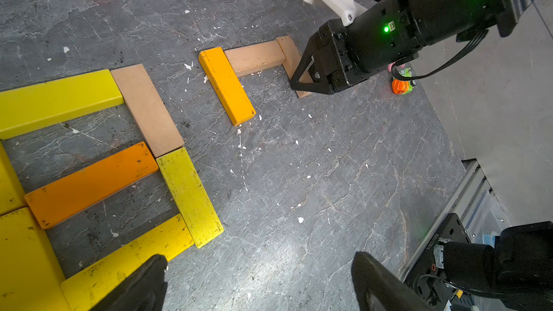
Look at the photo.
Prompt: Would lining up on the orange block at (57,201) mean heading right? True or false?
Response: False.

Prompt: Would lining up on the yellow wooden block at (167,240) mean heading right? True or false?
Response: False.

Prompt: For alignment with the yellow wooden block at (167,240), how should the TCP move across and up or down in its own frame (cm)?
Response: Left 8.1 cm and down 5.6 cm.

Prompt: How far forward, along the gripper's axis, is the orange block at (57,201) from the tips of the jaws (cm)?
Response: 6.1 cm.

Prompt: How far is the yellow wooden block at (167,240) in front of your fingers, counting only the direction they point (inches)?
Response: 2.6 in.

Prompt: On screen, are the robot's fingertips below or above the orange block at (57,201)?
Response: Below.

